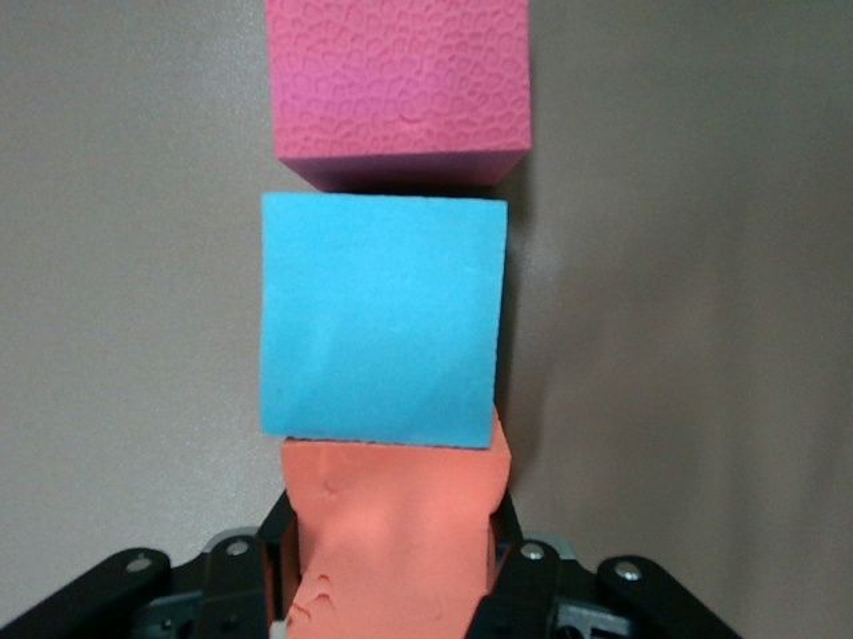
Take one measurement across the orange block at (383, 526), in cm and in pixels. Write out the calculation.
Real span ≈ 4.8 cm
Edge pixels: (299, 529), (491, 523)
Span in pixels = √((491 - 299)² + (529 - 523)²) = 192 px
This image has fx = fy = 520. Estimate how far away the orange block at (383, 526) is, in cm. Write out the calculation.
Distance from the camera = focal length · real span / span in pixels = 520 · 4.8 / 192 = 13.0 cm
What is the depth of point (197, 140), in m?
0.171
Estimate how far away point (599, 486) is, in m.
0.197
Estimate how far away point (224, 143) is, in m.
0.172
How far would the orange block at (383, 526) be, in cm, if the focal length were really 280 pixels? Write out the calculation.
Distance from the camera = focal length · real span / span in pixels = 280 · 4.8 / 192 = 7.0 cm
